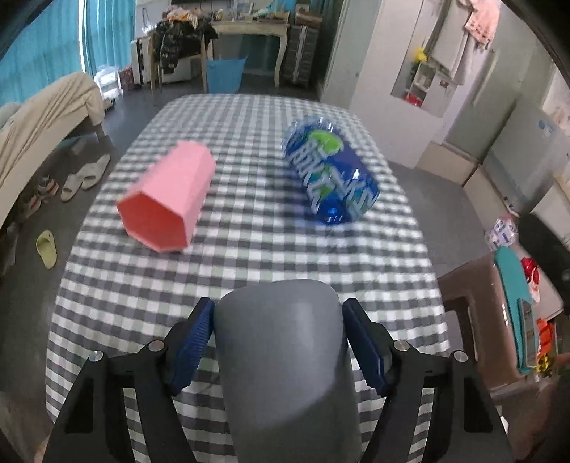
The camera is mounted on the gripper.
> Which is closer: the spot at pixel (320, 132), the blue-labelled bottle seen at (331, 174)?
The blue-labelled bottle seen at (331, 174)
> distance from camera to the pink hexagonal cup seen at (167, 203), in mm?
138 millimetres
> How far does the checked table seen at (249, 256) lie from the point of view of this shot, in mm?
190 millimetres
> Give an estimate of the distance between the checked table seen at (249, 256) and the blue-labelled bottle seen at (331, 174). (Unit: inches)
3.9 inches
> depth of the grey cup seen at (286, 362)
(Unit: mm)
76 millimetres
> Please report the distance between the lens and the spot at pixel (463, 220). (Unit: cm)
117.2 centimetres
